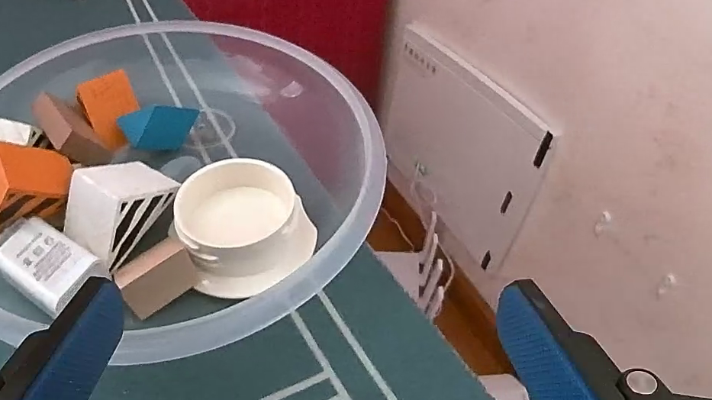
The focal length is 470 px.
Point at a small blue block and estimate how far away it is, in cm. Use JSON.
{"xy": [156, 127], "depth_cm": 22.8}
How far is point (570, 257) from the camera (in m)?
0.659
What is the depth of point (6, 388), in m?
0.061
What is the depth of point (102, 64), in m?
0.279
